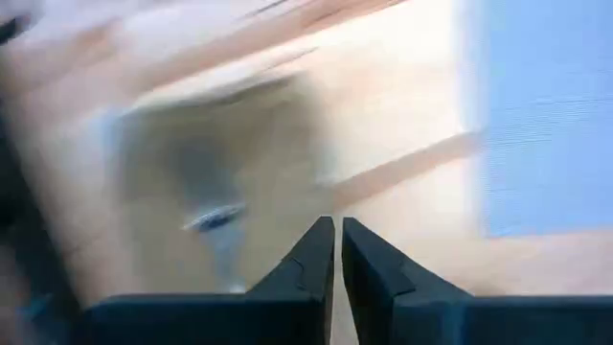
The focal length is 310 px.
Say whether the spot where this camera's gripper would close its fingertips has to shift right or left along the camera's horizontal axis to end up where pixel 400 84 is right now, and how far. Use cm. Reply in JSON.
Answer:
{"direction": "right", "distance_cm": 4.9}

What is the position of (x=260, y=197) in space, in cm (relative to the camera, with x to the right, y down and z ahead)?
(-2.9, 1.3, 18.5)

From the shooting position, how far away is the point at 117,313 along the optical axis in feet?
0.112

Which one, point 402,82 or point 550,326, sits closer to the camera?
point 550,326

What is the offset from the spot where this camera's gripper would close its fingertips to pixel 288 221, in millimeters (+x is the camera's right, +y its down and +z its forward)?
(-22, 9, 77)

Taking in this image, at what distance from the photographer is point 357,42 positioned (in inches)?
7.70

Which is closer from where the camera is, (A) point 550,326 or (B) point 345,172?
(A) point 550,326

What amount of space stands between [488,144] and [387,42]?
94 millimetres

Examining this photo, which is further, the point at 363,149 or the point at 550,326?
the point at 363,149

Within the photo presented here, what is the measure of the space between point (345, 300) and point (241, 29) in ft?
0.567

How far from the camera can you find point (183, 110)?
0.181m

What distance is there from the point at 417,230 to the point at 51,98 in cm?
23.2

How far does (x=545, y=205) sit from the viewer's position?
0.208 m

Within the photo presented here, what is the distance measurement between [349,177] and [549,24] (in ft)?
0.576

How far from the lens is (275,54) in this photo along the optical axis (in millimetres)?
190

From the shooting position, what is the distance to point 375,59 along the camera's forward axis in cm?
19.7

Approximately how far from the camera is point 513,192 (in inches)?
8.10

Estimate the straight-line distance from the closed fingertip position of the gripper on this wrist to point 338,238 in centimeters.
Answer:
7.2

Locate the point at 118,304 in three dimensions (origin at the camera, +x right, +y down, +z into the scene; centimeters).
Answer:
(-2.1, 1.4, 3.4)

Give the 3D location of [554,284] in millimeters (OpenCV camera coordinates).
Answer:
(166, 74, 208)

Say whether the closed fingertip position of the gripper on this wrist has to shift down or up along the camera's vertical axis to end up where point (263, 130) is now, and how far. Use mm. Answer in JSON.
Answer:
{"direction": "up", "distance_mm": 46}

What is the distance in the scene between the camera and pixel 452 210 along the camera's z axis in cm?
20.0

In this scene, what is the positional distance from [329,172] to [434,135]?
0.073 metres

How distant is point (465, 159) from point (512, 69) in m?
0.071

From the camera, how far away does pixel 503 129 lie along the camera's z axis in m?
0.206
